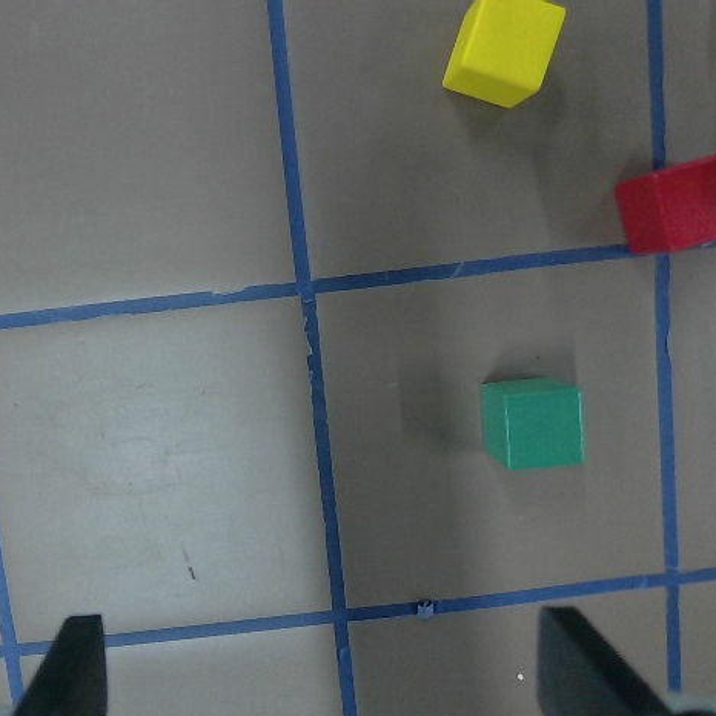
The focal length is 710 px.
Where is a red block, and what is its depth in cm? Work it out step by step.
Position in the image: (675, 208)
Edge pixels: (670, 168), (692, 247)
Size in pixels = √((692 - 670)² + (247 - 168)²) = 82 px
Real size ≈ 4.9 cm
Depth = focal length · real size / size in pixels = 710 · 4.9 / 82 = 42.4 cm
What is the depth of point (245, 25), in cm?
46.1
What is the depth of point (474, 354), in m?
0.491
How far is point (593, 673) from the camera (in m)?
0.120
